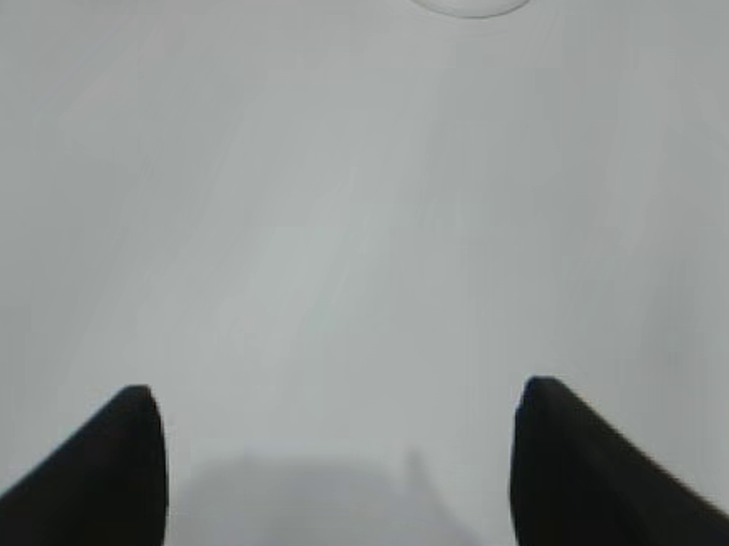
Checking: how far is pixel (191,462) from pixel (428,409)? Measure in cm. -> 8.6
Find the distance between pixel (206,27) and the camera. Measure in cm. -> 39.9
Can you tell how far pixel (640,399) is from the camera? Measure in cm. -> 30.8
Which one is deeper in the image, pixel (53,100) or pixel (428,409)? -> pixel (53,100)
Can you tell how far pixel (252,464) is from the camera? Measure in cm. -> 28.2
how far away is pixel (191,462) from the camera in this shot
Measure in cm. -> 28.0
